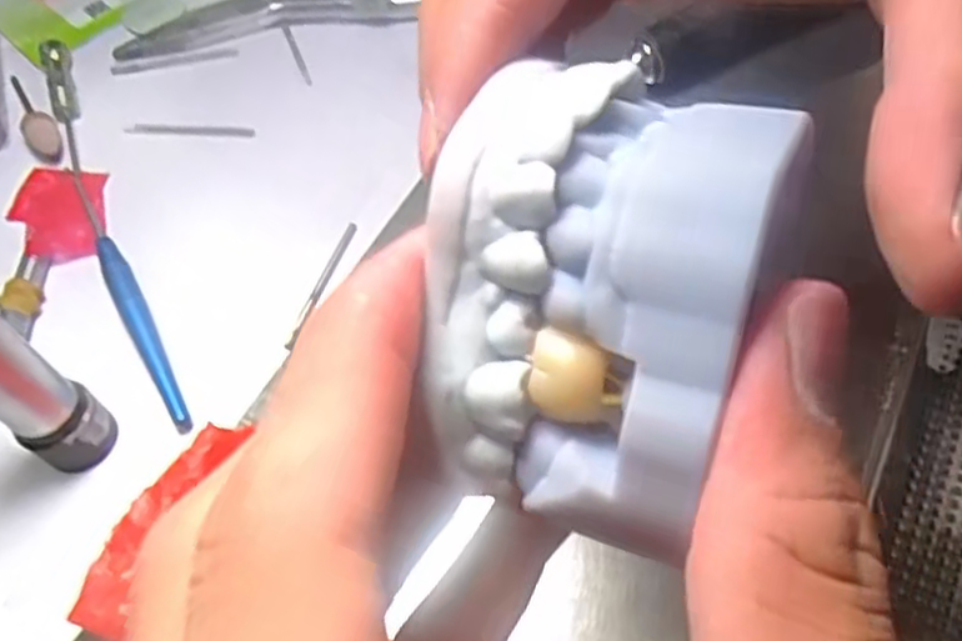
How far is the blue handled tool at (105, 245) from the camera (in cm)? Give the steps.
Opposite edges: (46, 42), (178, 433)
Physical size across the view ≈ 12.6 cm
Size in pixels = √((178 - 46)² + (433 - 42)²) = 413 px
Focal length ≈ 870 px
Depth = focal length · physical size / size in pixels = 870 · 12.6 / 413 = 26.5 cm
